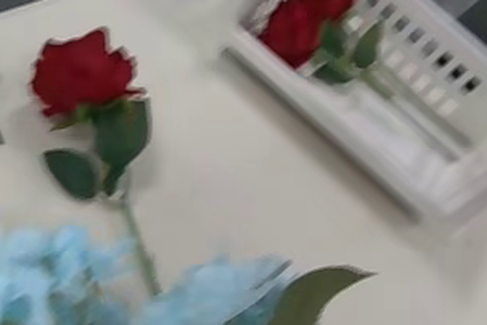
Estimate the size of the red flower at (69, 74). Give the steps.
Physical span ≈ 8.4 cm
Edge pixels: (31, 85), (129, 59)
Span in pixels = √((129 - 31)² + (85 - 59)²) = 101 px
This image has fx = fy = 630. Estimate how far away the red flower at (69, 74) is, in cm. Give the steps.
Distance from the camera = focal length · physical span / span in pixels = 630 · 8.4 / 101 = 52.4 cm
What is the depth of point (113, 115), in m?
0.51
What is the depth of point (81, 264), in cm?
39.0
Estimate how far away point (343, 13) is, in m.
0.77
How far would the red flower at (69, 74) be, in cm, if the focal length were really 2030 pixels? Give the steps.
Distance from the camera = focal length · physical span / span in pixels = 2030 · 8.4 / 101 = 168.8 cm
